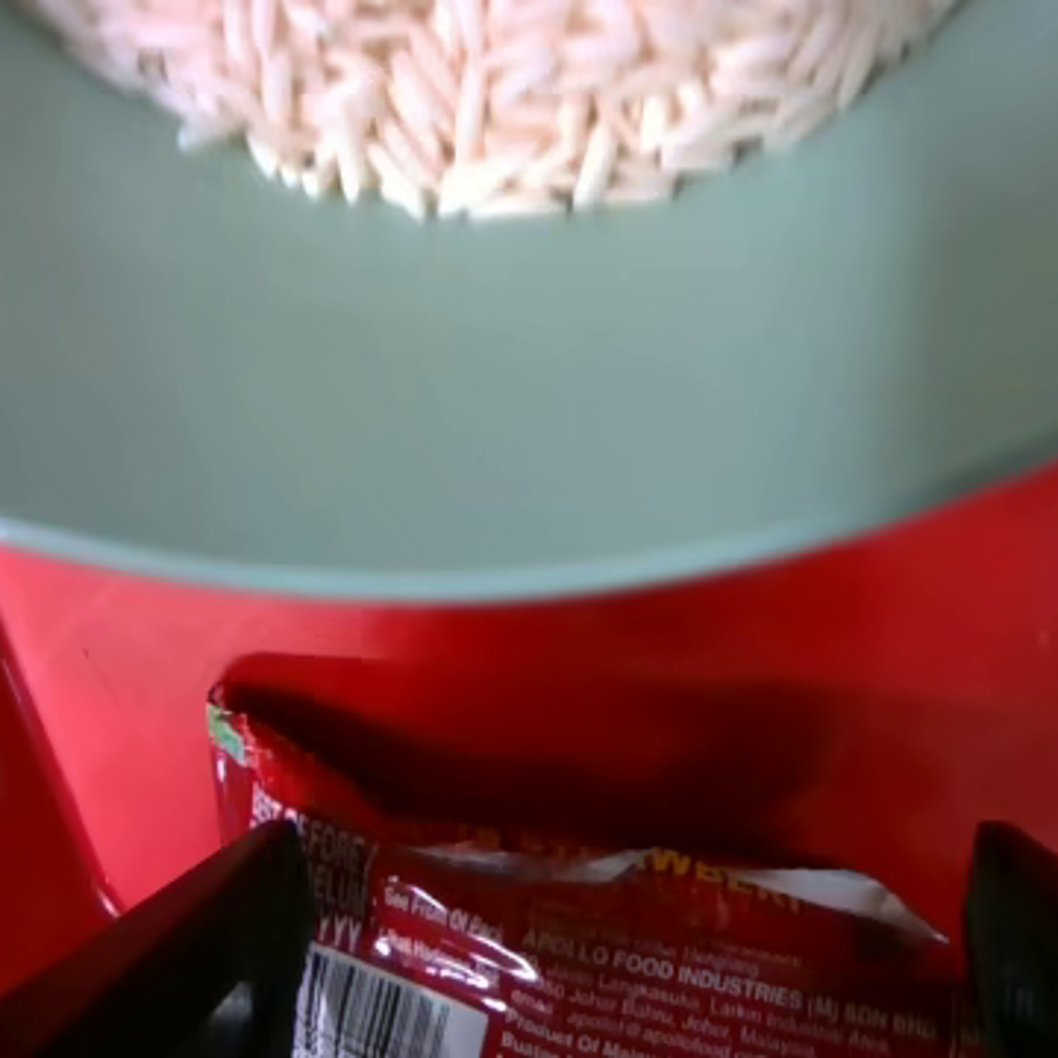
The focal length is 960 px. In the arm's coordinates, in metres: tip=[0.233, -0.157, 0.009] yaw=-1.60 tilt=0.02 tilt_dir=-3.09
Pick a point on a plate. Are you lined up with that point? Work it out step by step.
Plate: pixel (130, 365)
Where the gripper would land: (635, 868)
Error right in the picture ≈ -0.032 m
Error up in the picture ≈ 0.055 m
Picture right, in the arm's axes = (cos(yaw), sin(yaw)) = (cos(-1.60), sin(-1.60)) = (-0.029, -1.000)
Picture up, in the arm's axes = (-sin(yaw), cos(yaw)) = (1.000, -0.029)
Move = error right × picture right + error up × picture up = -0.032 × (-0.029, -1.000) + 0.055 × (1.000, -0.029) = (0.056, 0.030) m
Target = tip + move = (0.233, -0.157) + (0.056, 0.030) = (0.289, -0.127) m
Distance to move = √(0.056² + 0.030²) = 0.064 m
Lined up (within 0.02 m)? 0.064 ≥ 0.02, so no
